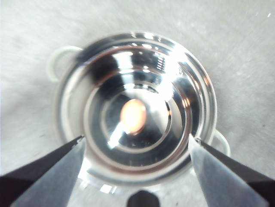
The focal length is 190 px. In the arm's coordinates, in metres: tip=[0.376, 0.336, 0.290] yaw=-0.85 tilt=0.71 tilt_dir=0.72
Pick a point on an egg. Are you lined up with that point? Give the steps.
Egg: pixel (133, 115)
Where the gripper would land if it went straight down: (139, 158)
Offset right in the picture ~ -0.012 m
Offset up in the picture ~ 0.076 m
Picture right, in the arm's axes = (cos(yaw), sin(yaw)) = (cos(-0.85), sin(-0.85)) = (0.660, -0.751)
Picture up, in the arm's axes = (-sin(yaw), cos(yaw)) = (0.751, 0.660)
Move = offset right * picture right + offset up * picture up = -0.012 * (0.660, -0.751) + 0.076 * (0.751, 0.660) = (0.049, 0.059) m
Target = tip + move = (0.376, 0.336) + (0.049, 0.059) = (0.425, 0.395) m
Length of the move = sqrt(0.049**2 + 0.059**2) = 0.077 m
Lined up (within 0.02 m)? 0.077 >= 0.02, so no
